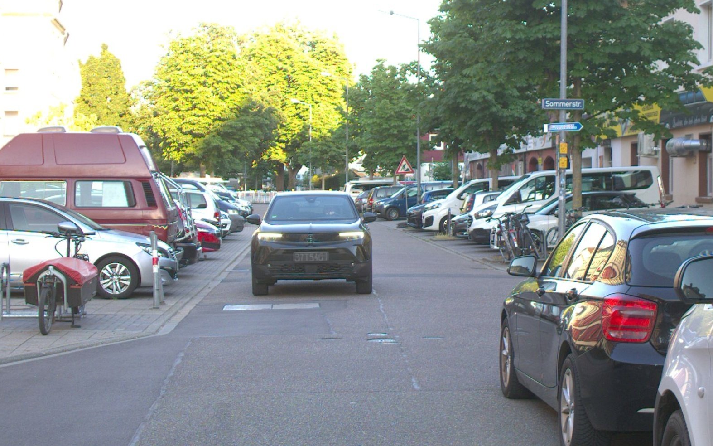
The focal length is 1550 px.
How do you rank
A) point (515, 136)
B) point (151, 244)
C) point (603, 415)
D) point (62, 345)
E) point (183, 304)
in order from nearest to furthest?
point (603, 415), point (62, 345), point (183, 304), point (151, 244), point (515, 136)

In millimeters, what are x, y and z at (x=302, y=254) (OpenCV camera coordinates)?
(-763, 451, 22033)

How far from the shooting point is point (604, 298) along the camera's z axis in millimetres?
8535

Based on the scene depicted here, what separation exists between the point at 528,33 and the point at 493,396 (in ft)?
69.5

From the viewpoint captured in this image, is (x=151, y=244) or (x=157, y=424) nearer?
(x=157, y=424)

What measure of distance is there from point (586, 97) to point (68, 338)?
52.9ft

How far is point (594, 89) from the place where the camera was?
110 ft

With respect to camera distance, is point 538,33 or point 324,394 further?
point 538,33

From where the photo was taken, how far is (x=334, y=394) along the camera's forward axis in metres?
11.9

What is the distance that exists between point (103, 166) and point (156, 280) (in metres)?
3.31

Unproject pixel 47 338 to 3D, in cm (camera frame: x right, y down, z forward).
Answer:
(-324, 120, 1623)

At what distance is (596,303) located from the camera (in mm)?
8373

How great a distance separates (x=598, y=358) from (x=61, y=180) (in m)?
17.6

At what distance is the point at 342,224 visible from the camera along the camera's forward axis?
22.6m

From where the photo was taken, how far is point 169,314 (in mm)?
19368

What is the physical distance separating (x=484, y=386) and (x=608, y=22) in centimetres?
2117

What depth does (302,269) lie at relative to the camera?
73.6ft

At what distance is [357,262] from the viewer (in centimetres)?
2233

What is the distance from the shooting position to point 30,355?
49.2 ft

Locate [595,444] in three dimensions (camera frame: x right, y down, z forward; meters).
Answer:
(1.30, 1.19, 8.44)

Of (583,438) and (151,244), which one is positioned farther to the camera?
(151,244)

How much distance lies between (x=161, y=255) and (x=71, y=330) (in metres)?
5.23

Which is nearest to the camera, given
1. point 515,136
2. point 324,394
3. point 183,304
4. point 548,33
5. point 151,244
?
point 324,394
